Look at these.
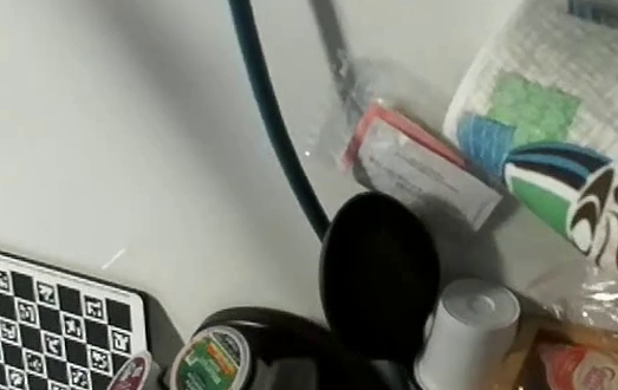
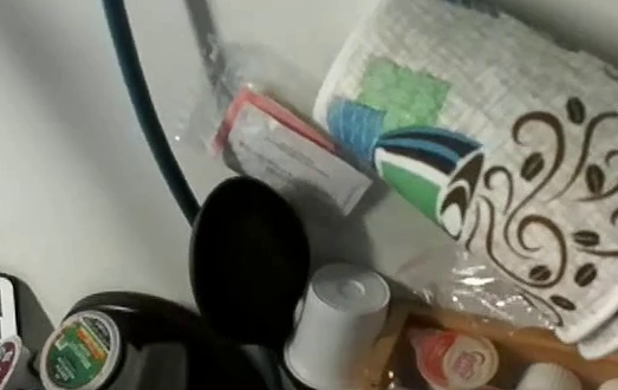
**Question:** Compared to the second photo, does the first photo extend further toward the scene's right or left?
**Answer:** Left

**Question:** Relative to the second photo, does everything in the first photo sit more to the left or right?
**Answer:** Right

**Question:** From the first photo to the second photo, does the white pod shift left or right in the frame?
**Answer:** Left

